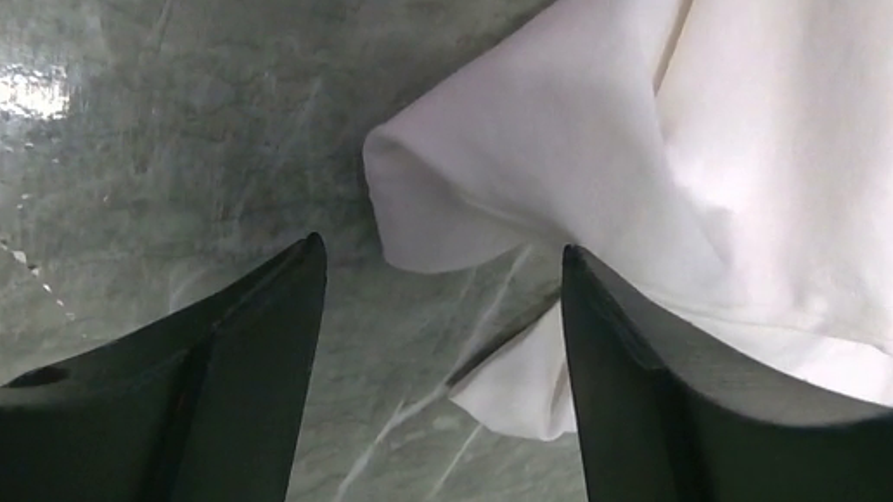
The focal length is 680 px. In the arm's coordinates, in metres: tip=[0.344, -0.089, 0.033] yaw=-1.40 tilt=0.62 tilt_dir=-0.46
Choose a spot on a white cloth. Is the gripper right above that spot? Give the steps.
White cloth: pixel (769, 113)
Going straight down, the gripper lands at: (424, 235)
Offset right in the image: about 0.081 m
Offset up in the image: about 0.027 m
Image right, in the arm's axes = (cos(yaw), sin(yaw)) = (cos(-1.40), sin(-1.40)) = (0.170, -0.985)
Image up, in the arm's axes = (-sin(yaw), cos(yaw)) = (0.985, 0.170)
Move = offset right * image right + offset up * image up = 0.081 * (0.170, -0.985) + 0.027 * (0.985, 0.170) = (0.040, -0.075) m
Goal = tip + move = (0.344, -0.089) + (0.040, -0.075) = (0.384, -0.164) m
Length of the move = sqrt(0.040^2 + (-0.075)^2) = 0.085 m
Lined up (within 0.02 m)? 0.085 >= 0.02, so no
